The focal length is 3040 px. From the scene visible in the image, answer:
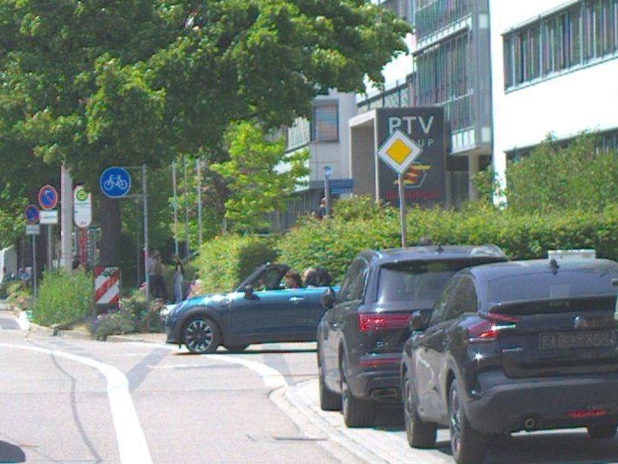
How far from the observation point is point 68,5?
60673mm

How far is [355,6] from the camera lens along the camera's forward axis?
62590 millimetres

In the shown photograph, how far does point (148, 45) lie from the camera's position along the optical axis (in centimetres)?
6994

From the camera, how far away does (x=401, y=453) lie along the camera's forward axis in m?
25.2

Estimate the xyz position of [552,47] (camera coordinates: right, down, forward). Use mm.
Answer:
(6197, -4658, 78195)

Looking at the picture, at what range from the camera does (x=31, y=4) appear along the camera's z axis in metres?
61.4

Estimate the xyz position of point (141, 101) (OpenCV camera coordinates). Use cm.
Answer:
(-324, -251, 5889)

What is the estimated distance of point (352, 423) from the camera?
29.8 m

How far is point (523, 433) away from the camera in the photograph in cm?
2324

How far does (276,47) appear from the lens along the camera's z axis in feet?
196

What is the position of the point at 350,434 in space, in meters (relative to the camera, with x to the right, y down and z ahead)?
(0.40, 1.90, 28.78)

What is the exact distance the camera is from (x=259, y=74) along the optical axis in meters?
60.7
